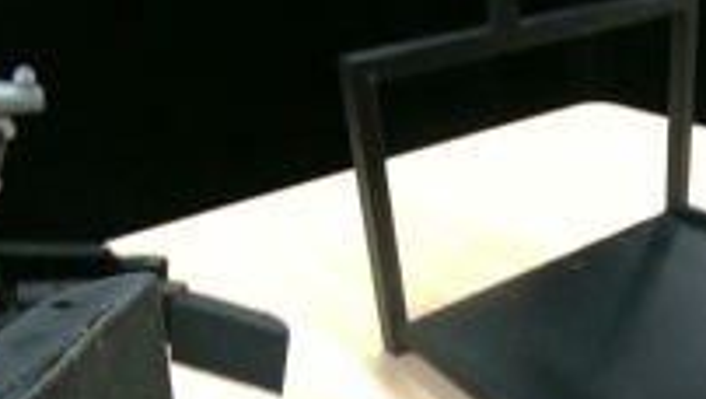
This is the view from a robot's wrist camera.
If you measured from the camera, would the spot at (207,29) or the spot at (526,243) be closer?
In this photo, of the spot at (207,29) and the spot at (526,243), the one closer to the camera is the spot at (526,243).

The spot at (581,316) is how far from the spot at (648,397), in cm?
The direct distance between the spot at (648,397) and the spot at (581,316) works out to 7.3 cm.

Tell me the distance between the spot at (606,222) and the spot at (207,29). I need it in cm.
Measured in 3D, the distance from the spot at (606,222) to the spot at (207,29) is 84.6 cm.

